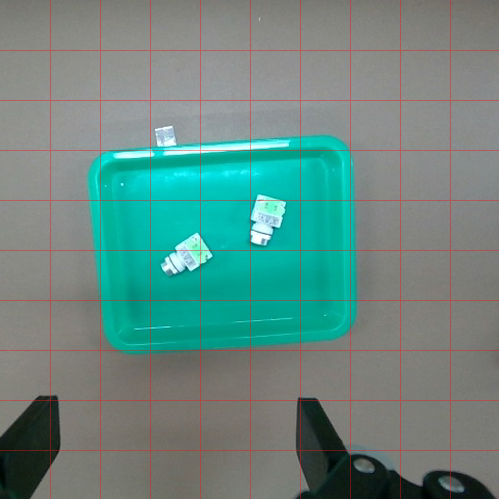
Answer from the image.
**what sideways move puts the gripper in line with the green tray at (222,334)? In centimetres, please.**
3.4 to the right

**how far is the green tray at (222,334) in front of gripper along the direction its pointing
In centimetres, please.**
37.2

